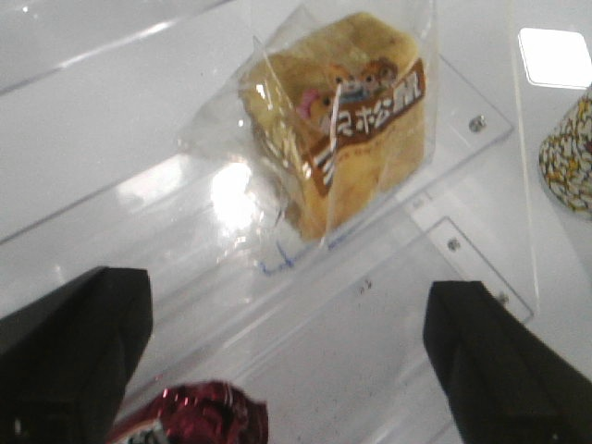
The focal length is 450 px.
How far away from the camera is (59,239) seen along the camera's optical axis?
0.316 m

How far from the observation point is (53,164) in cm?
34.2

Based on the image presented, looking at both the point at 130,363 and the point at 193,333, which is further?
the point at 193,333

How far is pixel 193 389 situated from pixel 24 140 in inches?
10.82

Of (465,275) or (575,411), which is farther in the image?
(465,275)

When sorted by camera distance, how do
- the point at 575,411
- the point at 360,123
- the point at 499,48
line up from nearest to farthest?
the point at 575,411 → the point at 360,123 → the point at 499,48

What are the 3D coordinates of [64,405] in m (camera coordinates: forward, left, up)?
(0.065, 0.033, -0.029)

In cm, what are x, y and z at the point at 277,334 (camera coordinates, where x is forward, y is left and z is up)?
(29.7, 1.2, -8.7)

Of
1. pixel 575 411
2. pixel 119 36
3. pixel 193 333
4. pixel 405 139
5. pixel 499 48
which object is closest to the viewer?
pixel 575 411

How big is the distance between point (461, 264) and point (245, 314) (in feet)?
0.523

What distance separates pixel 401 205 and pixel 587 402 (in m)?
0.287

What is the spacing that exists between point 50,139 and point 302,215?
0.261 metres

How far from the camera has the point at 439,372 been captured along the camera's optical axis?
99 mm

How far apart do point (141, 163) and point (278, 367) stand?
0.600 ft

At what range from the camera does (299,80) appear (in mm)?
160

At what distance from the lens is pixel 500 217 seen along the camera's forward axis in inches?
13.93

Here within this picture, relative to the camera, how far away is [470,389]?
8.1 centimetres

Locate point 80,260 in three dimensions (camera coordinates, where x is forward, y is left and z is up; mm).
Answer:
(310, 146, -40)

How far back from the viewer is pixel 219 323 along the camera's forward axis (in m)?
0.296

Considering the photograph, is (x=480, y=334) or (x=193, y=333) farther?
(x=193, y=333)

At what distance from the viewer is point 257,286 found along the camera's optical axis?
311 millimetres

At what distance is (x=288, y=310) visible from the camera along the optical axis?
305 mm

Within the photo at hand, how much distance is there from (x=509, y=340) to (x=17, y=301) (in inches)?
12.01
